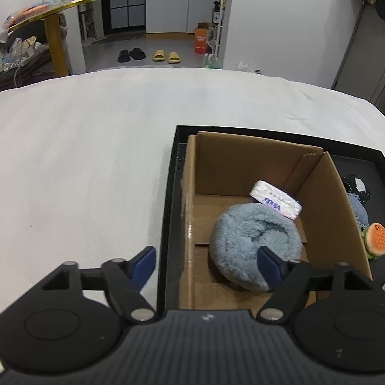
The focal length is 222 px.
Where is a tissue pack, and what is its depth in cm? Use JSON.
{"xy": [275, 200], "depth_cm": 20.5}
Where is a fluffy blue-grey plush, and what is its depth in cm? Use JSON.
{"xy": [254, 234], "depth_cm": 18.9}
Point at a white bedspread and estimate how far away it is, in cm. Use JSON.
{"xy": [76, 166], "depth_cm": 30.5}
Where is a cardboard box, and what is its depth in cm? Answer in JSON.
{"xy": [340, 190], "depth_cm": 19.3}
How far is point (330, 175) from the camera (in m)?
0.210
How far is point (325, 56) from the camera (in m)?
1.193
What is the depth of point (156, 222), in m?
0.264
